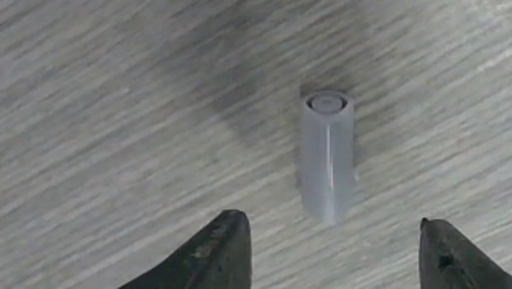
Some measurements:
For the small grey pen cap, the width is 12 mm.
